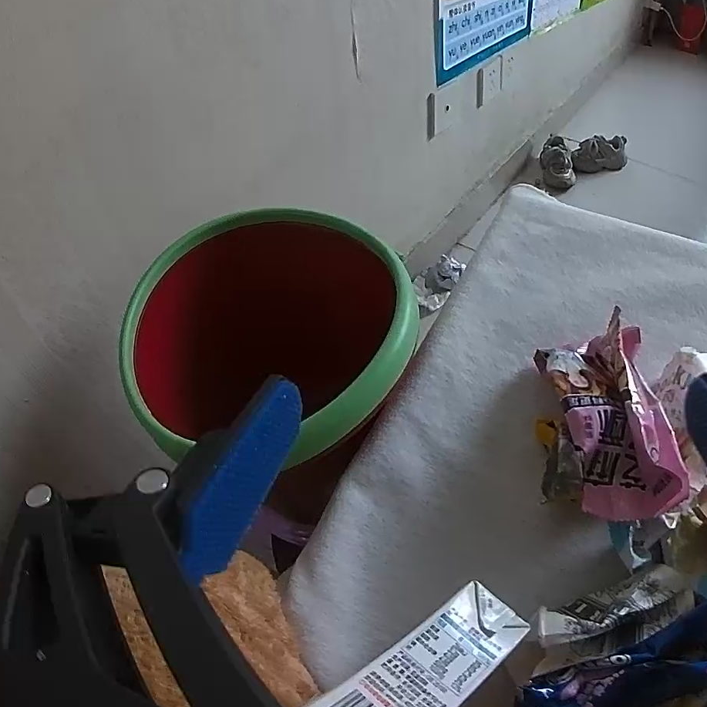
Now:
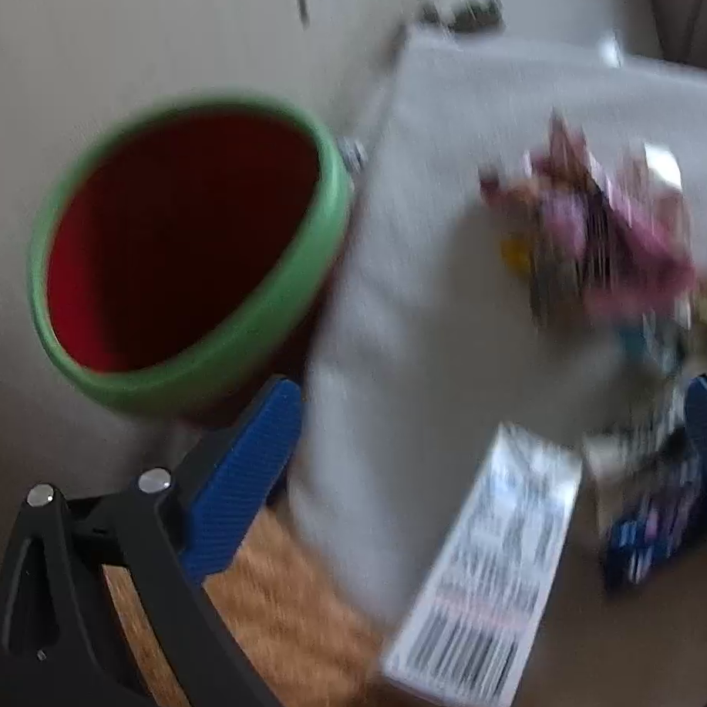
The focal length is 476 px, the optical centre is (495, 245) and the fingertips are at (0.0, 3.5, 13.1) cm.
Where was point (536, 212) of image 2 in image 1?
[565, 399]
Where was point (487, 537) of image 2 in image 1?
[422, 656]
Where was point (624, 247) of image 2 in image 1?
[633, 451]
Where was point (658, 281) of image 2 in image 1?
[654, 488]
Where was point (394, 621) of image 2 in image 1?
[335, 689]
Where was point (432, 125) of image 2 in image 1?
[508, 285]
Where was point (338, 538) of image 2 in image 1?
[319, 616]
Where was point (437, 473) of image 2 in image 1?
[420, 599]
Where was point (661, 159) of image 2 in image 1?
[706, 361]
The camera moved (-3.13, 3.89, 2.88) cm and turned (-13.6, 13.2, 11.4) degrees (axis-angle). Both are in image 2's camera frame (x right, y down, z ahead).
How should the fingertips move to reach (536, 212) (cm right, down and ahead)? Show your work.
Same point in image 1: (565, 399)
Lens distortion: too large to triangulate
Depth ~ 23.8 cm
Right of the camera = (x - centre x) * depth / focal length = (536 - 495) * 23.8 / 476 = 2.1 cm
Down from the camera = (y - centre y) * depth / focal length = (212 - 245) * 23.8 / 476 = -1.6 cm
From the fingertips = (right, down, depth) - fingertips = (2.1, -1.6, 23.8) - (0.0, 3.5, 13.1) = (2.1, -5.1, 10.7) cm
Is that point where the fingertips would close? no
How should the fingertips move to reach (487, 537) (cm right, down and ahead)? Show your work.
Same point in image 1: (422, 656)
Lens distortion: too large to triangulate
Depth ~ 14.4 cm
Right of the camera ~ -0.3 cm
Down from the camera ~ 10.3 cm
From the fingertips = (right, down, depth) - fingertips = (-0.3, 10.3, 14.4) - (0.0, 3.5, 13.1) = (-0.3, 6.8, 1.3) cm
Is that point where the fingertips would close? no
